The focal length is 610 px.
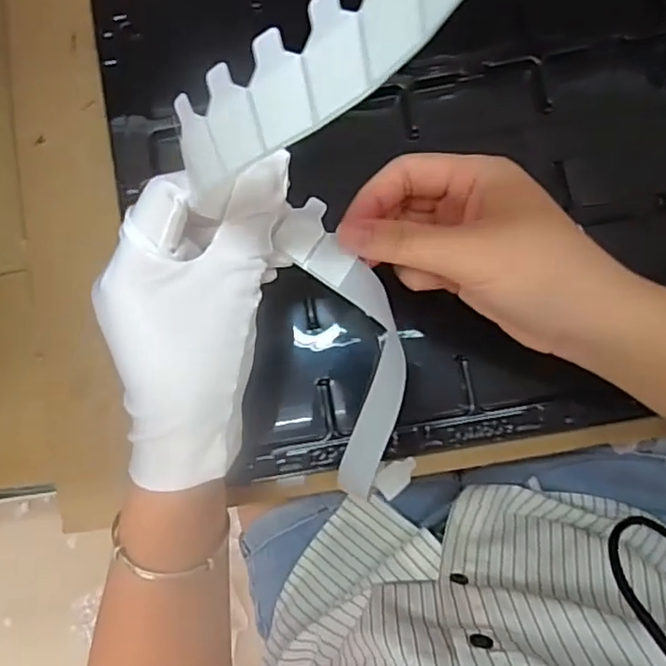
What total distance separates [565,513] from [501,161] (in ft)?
1.060

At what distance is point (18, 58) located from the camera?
0.408 m

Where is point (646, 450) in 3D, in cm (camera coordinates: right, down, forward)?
(25.2, 9.1, 51.2)

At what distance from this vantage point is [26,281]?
401 mm

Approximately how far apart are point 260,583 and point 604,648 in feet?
0.936

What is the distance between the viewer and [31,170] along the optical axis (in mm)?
401

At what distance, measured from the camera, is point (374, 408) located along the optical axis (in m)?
0.334

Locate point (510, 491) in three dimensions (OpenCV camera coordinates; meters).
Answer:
(0.138, 0.122, 0.496)

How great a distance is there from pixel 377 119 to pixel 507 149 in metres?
0.083

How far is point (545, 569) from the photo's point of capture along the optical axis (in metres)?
0.444

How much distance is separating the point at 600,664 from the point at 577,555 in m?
0.140

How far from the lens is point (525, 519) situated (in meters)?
0.480

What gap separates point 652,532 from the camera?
478 millimetres

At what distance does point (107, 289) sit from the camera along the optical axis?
0.248 metres

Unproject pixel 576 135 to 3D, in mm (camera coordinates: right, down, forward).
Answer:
(148, -123, 370)

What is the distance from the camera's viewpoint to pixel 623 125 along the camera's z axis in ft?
1.211
